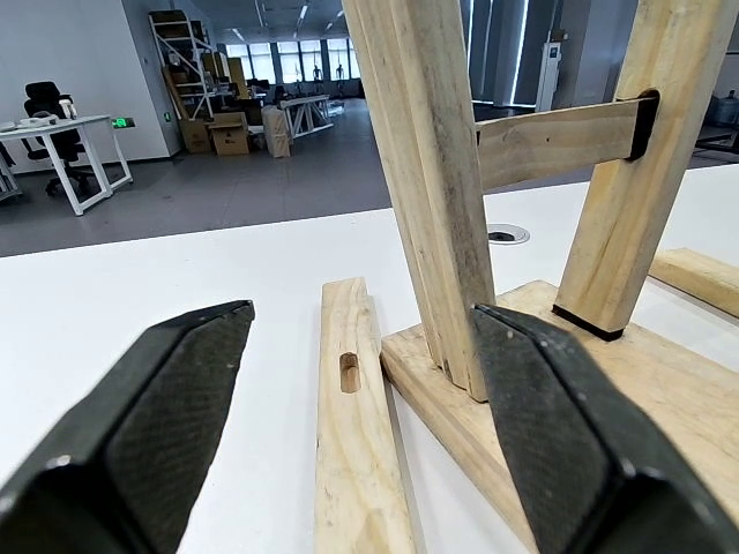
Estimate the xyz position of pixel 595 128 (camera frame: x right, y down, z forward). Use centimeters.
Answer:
(9.7, -7.2, 15.1)

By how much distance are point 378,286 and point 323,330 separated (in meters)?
0.097

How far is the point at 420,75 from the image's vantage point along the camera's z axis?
0.343 feet

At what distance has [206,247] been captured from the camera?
40.6 cm

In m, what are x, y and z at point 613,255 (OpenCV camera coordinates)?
(0.132, -0.021, 0.189)

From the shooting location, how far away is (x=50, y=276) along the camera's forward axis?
1.182 ft

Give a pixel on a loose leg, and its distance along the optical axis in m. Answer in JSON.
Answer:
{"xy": [352, 427], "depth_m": 0.161}

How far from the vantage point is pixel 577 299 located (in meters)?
0.209

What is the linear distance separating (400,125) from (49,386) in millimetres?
270

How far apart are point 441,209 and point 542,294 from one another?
0.507 feet

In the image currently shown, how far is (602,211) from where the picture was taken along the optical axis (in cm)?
18.9

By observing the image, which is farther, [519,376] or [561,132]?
[561,132]

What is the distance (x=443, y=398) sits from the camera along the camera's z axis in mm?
168

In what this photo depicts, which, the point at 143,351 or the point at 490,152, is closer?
the point at 143,351

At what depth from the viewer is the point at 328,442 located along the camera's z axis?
15.6 cm

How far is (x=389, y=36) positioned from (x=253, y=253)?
30.7 cm

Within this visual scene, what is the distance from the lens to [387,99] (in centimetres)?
12.2

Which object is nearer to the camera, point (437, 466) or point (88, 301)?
point (437, 466)
